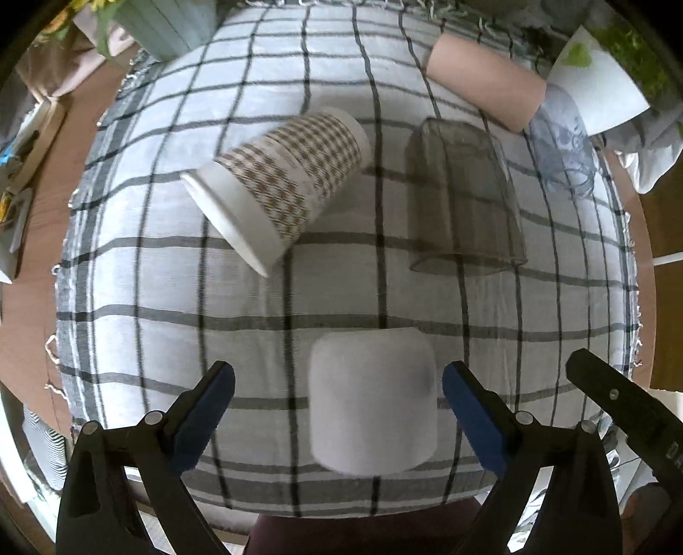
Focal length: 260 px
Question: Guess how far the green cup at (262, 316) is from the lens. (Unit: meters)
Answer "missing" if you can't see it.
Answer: missing

Question: Find a houndstooth paper cup and give the pixel. Answer "missing" if you can't see it.
Answer: (280, 183)

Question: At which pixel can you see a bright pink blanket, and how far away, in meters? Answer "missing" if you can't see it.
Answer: missing

Question: What's the distance to the pink cup from the camera position in meters? Answer "missing" if you can't see it.
Answer: 0.153 m.

Question: Find a checked cloth and give the pixel. Answer "missing" if you can't see it.
Answer: (128, 273)

